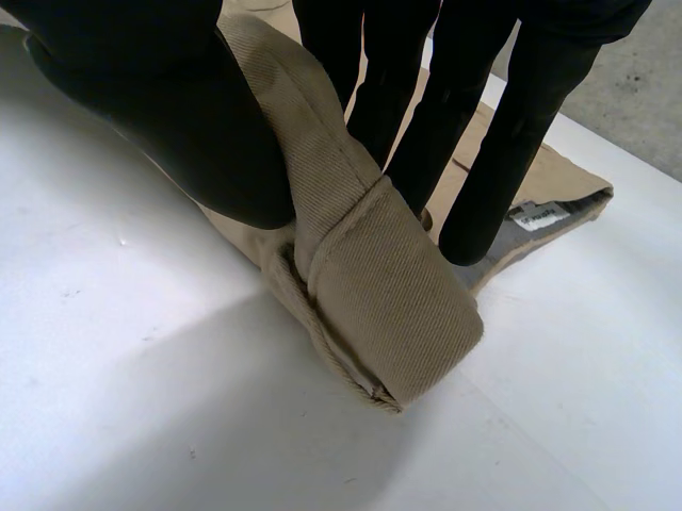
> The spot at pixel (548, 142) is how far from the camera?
Around 45.4 cm
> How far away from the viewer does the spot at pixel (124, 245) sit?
Around 16.6 cm
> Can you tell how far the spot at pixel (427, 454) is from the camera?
Around 14.4 cm
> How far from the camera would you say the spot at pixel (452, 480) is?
Around 14.0 cm
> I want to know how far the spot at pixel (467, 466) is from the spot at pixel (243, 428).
Around 7.9 cm
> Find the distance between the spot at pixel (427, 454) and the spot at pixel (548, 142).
Around 41.4 cm
